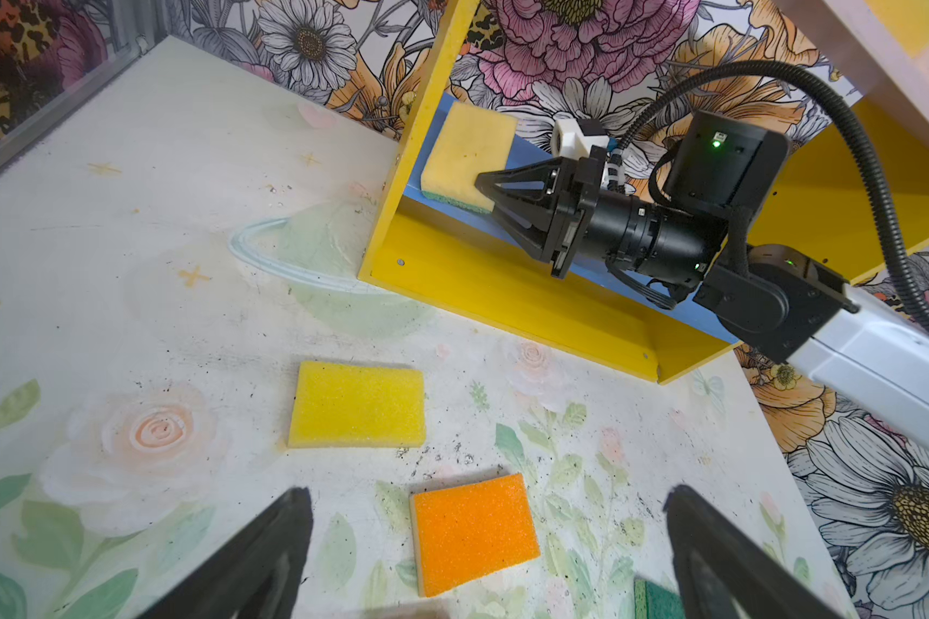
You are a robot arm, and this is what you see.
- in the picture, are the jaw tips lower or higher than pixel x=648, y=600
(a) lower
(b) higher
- (b) higher
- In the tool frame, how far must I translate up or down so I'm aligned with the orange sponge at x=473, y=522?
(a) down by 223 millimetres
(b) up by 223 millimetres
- (a) down by 223 millimetres
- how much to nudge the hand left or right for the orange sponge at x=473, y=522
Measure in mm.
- left by 13 millimetres
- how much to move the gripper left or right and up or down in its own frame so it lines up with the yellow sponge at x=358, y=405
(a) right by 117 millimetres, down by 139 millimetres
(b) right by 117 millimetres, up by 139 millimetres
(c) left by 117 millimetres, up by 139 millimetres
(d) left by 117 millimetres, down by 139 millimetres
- (d) left by 117 millimetres, down by 139 millimetres
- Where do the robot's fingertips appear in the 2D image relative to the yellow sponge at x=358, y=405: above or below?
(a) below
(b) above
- (a) below
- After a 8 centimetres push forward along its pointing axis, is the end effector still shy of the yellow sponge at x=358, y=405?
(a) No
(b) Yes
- (b) Yes
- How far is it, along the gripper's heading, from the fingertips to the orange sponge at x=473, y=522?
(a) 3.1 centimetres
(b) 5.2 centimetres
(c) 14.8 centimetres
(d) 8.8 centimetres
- (c) 14.8 centimetres
